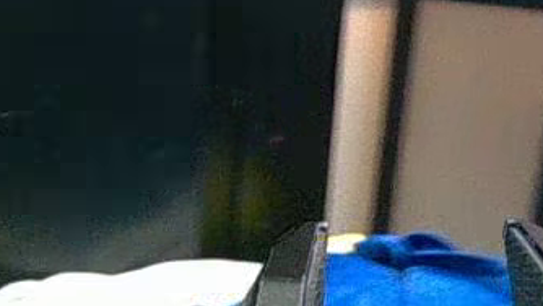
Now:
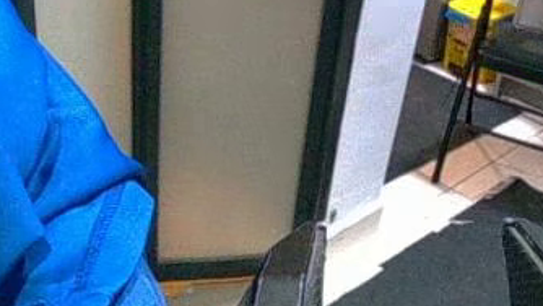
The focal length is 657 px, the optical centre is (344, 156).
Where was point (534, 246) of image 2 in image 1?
on the gripper
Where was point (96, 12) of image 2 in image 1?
[346, 213]
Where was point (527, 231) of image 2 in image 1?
on the gripper
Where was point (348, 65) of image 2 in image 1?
out of view
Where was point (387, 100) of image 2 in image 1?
out of view
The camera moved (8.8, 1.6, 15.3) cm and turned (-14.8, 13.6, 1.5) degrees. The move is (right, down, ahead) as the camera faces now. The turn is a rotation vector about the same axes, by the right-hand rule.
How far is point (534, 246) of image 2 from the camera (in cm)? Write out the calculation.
Same point in image 1: it moves with the camera, so can't triangulate
Estimated depth ≈ 9.8 cm
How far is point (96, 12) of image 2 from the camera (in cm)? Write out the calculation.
Same point in image 1: (346, 213)
Lens distortion: small
Corrected for the turn = (346, 213) rotated by (14.8, -13.6, -1.5) degrees = (185, 42)
Shift in x = 185 − 96 = 89 px
Pixels from centre = 185 − 344 = -159 px
Depth = (focal length × move right − pixels from centre × move ahead) ÷ shift = (657 × 8.8 − (-159) × 15.3) ÷ 89 = (5781.6 − (-2432.7)) ÷ 89 = 8214.3 ÷ 89 = 92.3 cm
